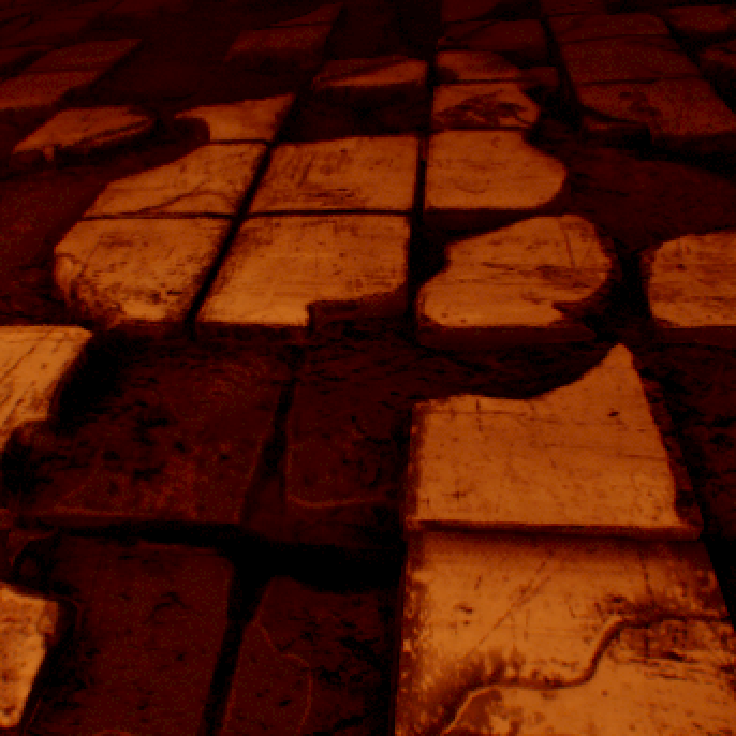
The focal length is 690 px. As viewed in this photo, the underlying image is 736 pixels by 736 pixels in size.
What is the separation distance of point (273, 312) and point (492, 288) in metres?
0.57

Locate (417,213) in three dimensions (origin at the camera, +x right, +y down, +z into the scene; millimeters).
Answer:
(151, -487, 2115)

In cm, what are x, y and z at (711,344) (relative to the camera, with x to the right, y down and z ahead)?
(80, -6, 162)

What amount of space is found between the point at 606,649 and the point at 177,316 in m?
1.23

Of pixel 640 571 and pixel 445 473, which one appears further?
pixel 445 473

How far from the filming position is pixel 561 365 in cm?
162

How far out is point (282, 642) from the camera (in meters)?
1.22

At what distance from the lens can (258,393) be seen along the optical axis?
1.64 m

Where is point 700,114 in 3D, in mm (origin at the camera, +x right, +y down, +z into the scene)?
(1234, -948, 2520)

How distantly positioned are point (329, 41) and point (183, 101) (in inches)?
36.0

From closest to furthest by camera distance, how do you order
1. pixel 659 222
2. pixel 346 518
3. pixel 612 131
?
1. pixel 346 518
2. pixel 659 222
3. pixel 612 131

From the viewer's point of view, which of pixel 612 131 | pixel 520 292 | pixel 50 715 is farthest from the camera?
pixel 612 131

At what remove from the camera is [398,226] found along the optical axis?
79.9 inches

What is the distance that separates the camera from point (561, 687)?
1.07 metres

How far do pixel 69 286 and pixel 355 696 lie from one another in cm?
144

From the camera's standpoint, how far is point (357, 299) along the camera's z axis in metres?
1.80

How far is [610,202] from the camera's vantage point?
2163 millimetres

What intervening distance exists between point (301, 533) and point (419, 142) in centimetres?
155

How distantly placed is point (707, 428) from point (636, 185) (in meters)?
1.09

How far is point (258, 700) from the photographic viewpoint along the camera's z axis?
1151 millimetres

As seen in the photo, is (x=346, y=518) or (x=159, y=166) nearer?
(x=346, y=518)

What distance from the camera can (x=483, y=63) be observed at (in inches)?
121
